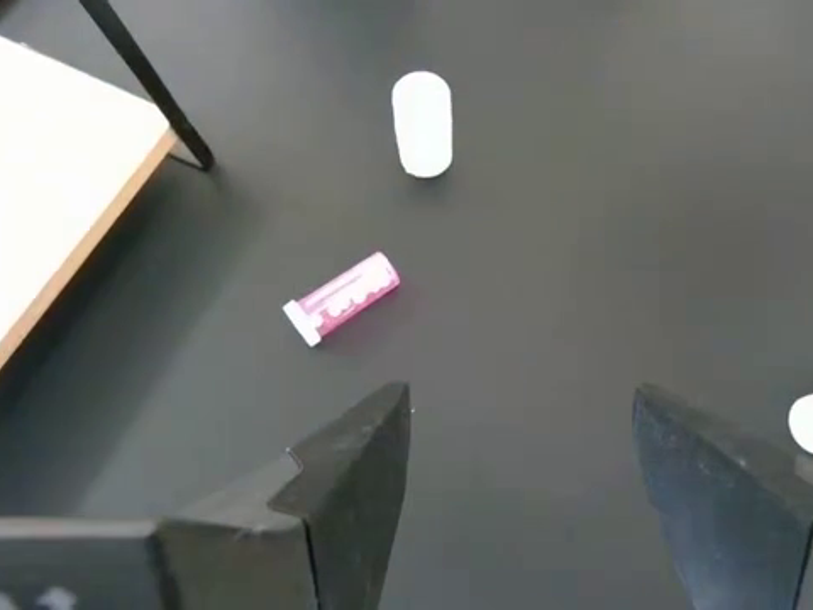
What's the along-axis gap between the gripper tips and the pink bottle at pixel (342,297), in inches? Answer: The pink bottle at pixel (342,297) is 7.6 inches ahead.
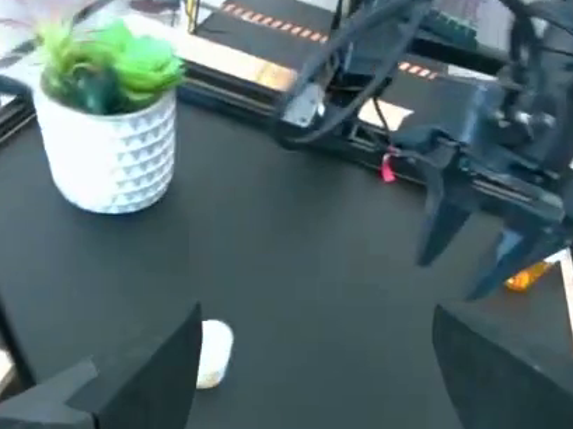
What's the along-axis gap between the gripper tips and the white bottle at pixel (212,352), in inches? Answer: The white bottle at pixel (212,352) is 7.9 inches ahead.
